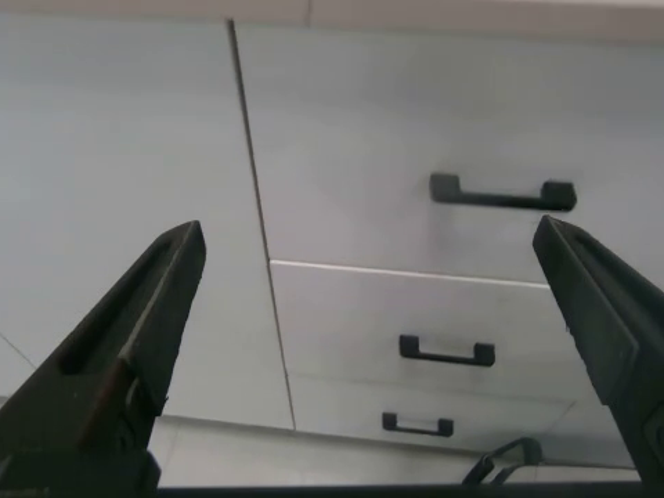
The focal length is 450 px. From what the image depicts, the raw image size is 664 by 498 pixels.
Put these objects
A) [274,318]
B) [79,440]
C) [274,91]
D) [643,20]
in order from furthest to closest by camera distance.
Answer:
1. [274,318]
2. [274,91]
3. [643,20]
4. [79,440]

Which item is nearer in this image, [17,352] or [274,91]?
[274,91]

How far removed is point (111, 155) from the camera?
313 mm

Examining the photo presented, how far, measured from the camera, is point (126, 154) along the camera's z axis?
311 millimetres

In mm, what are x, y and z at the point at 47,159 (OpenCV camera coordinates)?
(-203, -64, 321)

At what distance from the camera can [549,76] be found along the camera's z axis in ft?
0.80

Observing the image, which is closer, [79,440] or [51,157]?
[79,440]

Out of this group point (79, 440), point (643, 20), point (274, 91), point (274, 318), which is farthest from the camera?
point (274, 318)

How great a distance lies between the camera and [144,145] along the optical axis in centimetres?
30.4

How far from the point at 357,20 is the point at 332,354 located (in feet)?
1.20

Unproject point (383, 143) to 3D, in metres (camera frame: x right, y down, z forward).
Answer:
(0.033, -0.067, 0.287)

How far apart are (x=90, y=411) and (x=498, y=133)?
0.27 metres

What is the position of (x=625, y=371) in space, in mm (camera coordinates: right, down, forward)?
(59, 25, 88)

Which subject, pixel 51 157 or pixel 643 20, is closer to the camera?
pixel 643 20

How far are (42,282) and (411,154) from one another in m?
0.39

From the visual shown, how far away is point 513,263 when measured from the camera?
1.194 ft

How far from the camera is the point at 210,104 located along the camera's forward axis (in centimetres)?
27.6

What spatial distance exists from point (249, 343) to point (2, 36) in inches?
13.82

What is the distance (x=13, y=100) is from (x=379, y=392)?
1.561 feet

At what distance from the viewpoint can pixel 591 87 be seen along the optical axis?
0.813ft

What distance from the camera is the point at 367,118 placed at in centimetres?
27.5

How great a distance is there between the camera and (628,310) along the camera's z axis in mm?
90

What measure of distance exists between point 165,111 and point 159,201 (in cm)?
8.4
